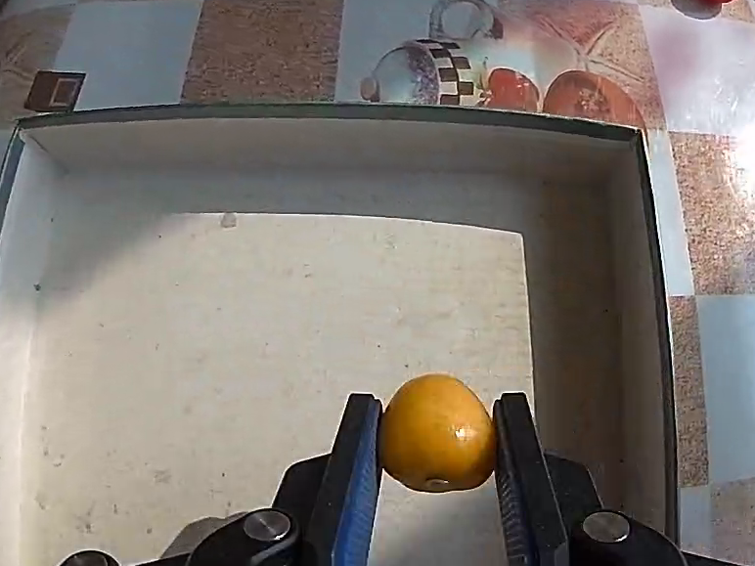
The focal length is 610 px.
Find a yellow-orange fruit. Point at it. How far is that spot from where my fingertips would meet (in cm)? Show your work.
Where the fingertips would meet: at (436, 412), depth ≈ 13.1 cm
Yellow-orange fruit: at (438, 432), depth ≈ 10.8 cm
Ahead = object depth - fingertip depth = 10.8 - 13.1 = -2.3 cm
Right of the fingertips ≈ 0.0 cm
Down from the fingertips ≈ -0.2 cm
Straight-line distance = sqrt(ahead^2 + right^2 + down^2) = sqrt((-2.3)^2 + 0.0^2 + (-0.2)^2) = 2.3 cm
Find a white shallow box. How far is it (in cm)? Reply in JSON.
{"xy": [22, 215], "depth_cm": 17.3}
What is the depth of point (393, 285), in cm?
19.2
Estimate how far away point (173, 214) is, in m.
0.196
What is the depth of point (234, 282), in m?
0.189
